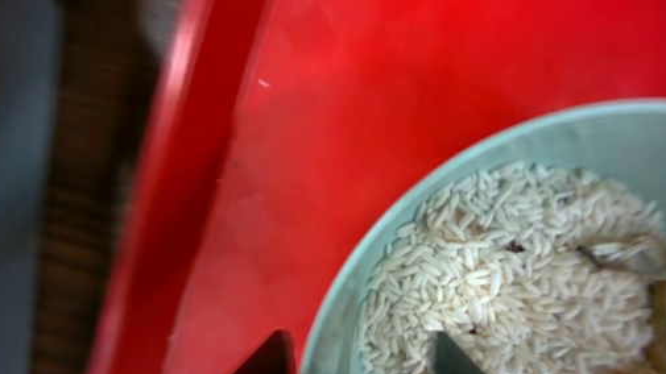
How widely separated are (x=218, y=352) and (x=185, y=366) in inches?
0.44

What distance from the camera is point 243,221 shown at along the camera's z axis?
0.124m

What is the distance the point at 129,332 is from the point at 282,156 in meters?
0.063

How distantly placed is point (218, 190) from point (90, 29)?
0.055 m

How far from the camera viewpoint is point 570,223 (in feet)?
0.361

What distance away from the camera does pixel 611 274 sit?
0.109 m

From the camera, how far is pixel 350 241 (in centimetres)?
12.3

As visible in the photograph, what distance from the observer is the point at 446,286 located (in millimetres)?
115

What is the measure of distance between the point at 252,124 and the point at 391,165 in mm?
40

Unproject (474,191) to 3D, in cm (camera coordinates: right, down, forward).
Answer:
(3.8, 0.1, 11.3)

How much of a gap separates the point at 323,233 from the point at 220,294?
35mm

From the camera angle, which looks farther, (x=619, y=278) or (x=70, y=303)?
(x=70, y=303)

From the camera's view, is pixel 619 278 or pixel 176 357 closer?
pixel 619 278

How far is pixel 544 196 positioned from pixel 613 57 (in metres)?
0.045

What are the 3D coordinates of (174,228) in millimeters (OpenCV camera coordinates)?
(-42, 11, 118)

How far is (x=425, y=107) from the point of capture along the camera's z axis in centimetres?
11.8

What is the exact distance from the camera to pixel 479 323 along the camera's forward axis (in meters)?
0.113

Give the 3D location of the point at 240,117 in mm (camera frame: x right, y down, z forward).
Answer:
(-25, -19, 120)

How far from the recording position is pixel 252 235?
0.408ft

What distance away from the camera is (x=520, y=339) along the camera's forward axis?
0.111 m
